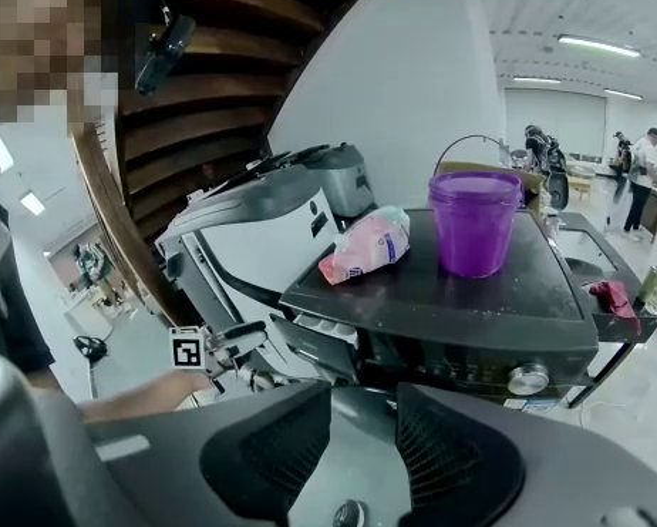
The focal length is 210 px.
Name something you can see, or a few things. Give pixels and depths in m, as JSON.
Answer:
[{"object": "washer", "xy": [478, 296], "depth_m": 0.309}, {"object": "drawer", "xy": [312, 329], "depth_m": 0.398}]

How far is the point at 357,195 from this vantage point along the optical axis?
132.3 centimetres

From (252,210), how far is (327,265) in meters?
0.307

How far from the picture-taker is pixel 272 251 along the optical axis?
68.0cm

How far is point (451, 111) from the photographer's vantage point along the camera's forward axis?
3.564 feet

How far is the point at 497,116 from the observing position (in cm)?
137.7

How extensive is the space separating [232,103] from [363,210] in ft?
3.882

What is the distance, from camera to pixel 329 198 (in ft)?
4.150

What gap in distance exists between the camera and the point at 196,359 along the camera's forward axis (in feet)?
1.175

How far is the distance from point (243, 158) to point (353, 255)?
195.9cm

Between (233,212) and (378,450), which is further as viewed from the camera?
(378,450)

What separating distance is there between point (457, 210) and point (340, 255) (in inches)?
9.15

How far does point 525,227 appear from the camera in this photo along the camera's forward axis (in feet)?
1.418

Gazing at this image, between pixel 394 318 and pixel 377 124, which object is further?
pixel 377 124

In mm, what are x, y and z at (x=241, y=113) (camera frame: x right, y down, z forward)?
(-685, -1124, 1442)

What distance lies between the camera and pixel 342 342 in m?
0.362

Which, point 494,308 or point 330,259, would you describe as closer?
point 494,308

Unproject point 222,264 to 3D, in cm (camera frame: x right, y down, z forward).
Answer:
(-35.9, -0.1, 71.2)
